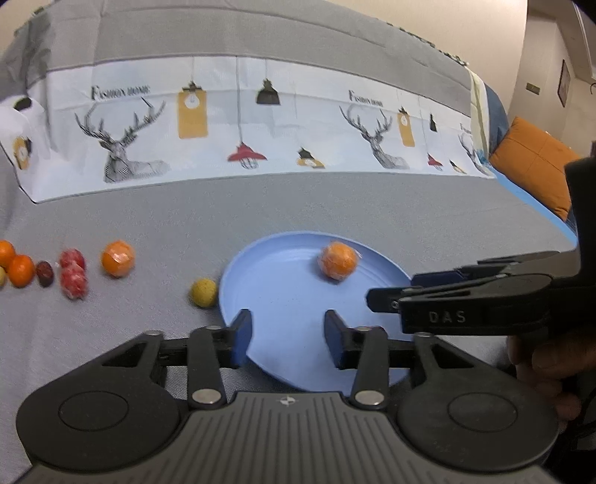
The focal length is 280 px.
What's the distance from my viewpoint to the yellow fruit located at (x=203, y=293)?
Options: 41.6 cm | 23.9 cm
23.9 cm
what depth is pixel (x=411, y=152) at
Options: 38.2 cm | 9.8 cm | 19.4 cm | 75.3 cm
75.3 cm
I'd like the distance from the camera to pixel (x=356, y=231).
Options: 78.8 cm | 156.2 cm | 39.8 cm | 309.6 cm
39.8 cm
Which one's nearer, pixel (x=374, y=275) or pixel (x=462, y=451)?
Options: pixel (x=462, y=451) | pixel (x=374, y=275)
pixel (x=462, y=451)
Please tell me the depth of pixel (x=222, y=465) as seen from the camera.
Options: 12.5 cm | 3.9 cm | 7.0 cm | 22.5 cm
3.9 cm
Between pixel (x=466, y=343) and pixel (x=490, y=90), which is further from where the shot was taken?
Options: pixel (x=466, y=343) | pixel (x=490, y=90)
pixel (x=490, y=90)
Distance, the yellow fruit located at (x=203, y=293) to pixel (x=490, y=90)?
Options: 309.4 cm | 79.8 cm | 157.2 cm
157.2 cm
